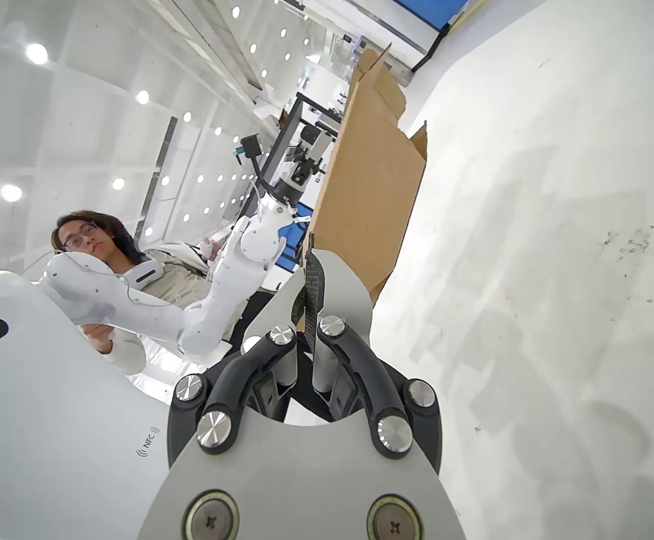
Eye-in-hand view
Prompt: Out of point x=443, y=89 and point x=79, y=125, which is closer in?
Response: Point x=443, y=89.

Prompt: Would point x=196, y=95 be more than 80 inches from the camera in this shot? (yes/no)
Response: Yes.

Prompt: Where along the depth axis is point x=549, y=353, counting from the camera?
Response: Approx. 5.2 inches.

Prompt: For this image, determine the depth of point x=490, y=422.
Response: Approx. 5.7 inches.

